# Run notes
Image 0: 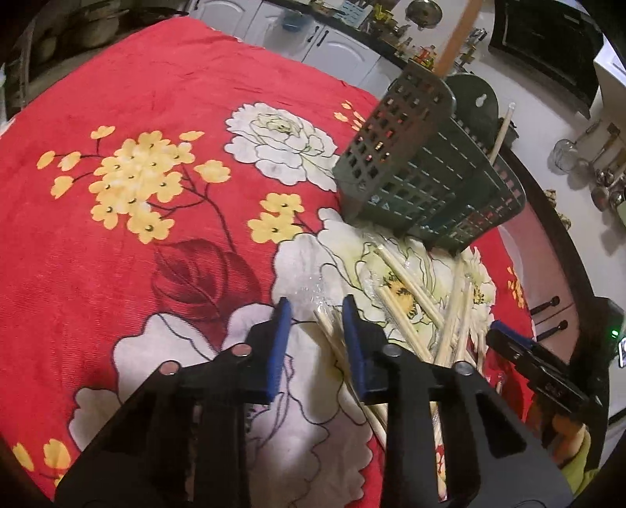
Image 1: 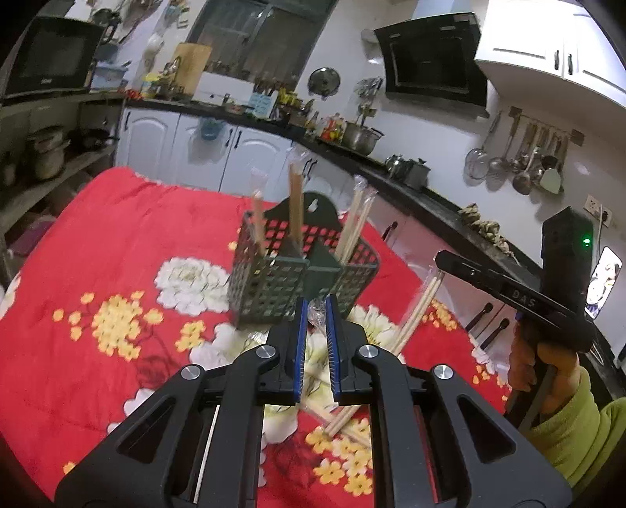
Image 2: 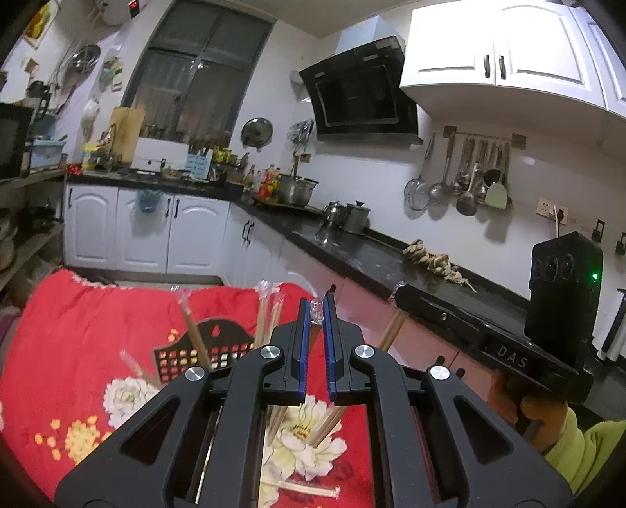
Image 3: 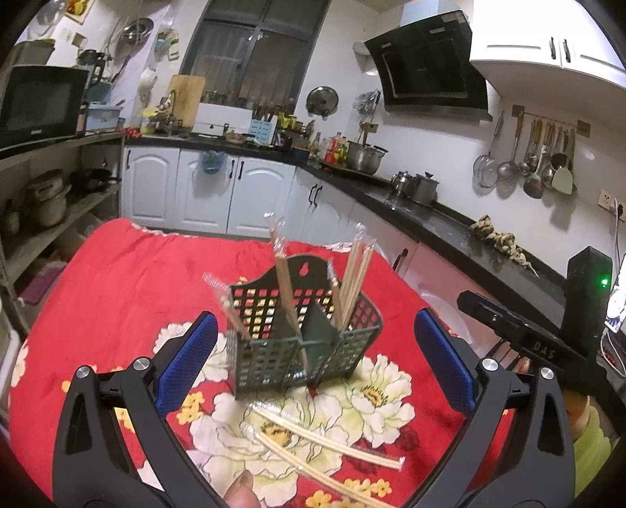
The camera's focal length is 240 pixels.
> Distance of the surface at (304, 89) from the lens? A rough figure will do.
The depth is 73 inches.
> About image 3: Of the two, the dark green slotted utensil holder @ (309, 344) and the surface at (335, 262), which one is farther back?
It's the surface at (335, 262).
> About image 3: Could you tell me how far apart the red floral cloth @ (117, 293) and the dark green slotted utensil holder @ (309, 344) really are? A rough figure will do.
They're about 13 inches apart.
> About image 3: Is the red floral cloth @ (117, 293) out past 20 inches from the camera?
No.
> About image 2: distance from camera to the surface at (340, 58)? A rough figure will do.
Close to 42 inches.
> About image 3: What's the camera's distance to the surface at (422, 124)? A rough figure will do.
It's about 51 inches away.
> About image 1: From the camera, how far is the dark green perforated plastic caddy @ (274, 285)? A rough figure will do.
Looks like 10 inches.
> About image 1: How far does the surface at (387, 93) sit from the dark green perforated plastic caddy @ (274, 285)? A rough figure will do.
71 inches or so.
